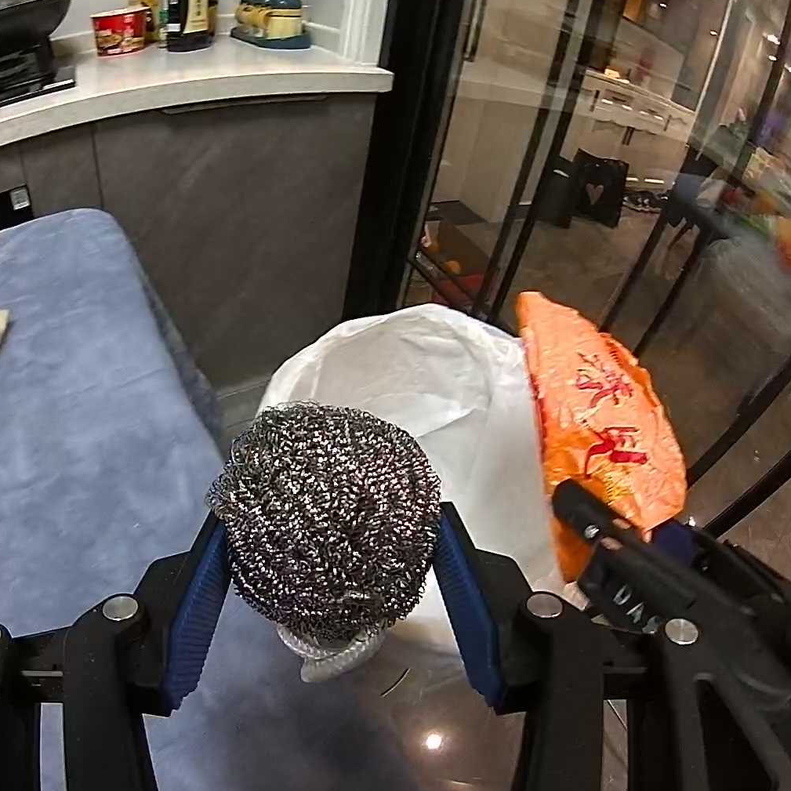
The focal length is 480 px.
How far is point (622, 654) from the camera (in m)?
0.062
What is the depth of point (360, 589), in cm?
9.7
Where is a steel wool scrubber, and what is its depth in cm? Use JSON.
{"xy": [325, 499], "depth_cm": 10.0}
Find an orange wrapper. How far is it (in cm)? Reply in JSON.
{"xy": [608, 435], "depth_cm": 18.5}
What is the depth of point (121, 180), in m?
0.677
